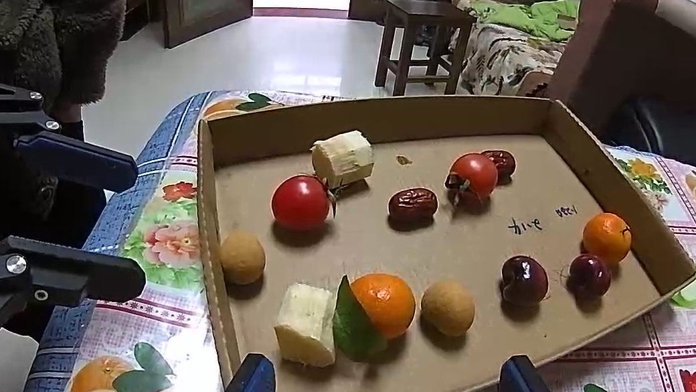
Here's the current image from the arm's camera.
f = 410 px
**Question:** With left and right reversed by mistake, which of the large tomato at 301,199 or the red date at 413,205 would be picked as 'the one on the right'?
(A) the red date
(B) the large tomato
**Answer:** B

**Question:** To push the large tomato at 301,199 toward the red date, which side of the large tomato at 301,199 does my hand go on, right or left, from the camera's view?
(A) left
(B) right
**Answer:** A

